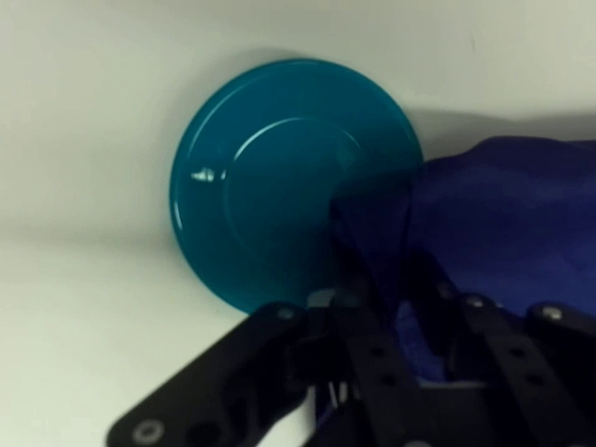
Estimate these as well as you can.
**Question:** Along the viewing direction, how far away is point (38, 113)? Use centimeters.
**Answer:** roughly 15.7 cm

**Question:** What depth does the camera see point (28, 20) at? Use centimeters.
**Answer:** roughly 15.3 cm

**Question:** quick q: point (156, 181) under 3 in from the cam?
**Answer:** no

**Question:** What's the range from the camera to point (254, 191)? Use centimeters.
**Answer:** roughly 17.3 cm

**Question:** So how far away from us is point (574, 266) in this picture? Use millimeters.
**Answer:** roughly 181 mm

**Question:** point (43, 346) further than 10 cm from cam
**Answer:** yes

